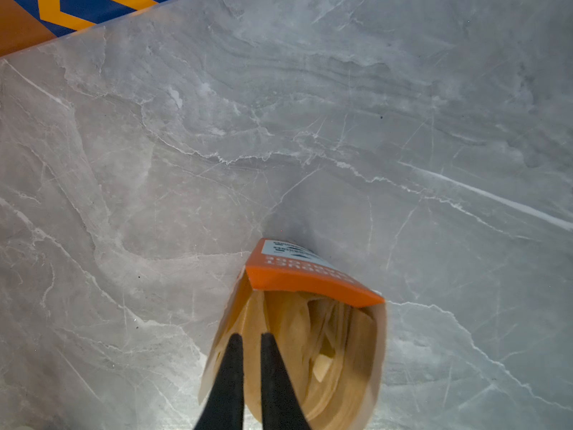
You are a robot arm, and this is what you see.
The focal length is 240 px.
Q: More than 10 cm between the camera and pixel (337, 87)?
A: yes
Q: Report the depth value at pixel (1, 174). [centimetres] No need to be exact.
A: It's about 23 cm away.
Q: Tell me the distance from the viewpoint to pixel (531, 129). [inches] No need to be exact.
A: That's 8 in.
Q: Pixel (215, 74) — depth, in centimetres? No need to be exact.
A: I'd say 22 cm.
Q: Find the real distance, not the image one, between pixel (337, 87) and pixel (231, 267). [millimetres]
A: It comes to 175 mm.
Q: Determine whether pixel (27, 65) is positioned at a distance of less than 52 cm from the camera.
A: yes
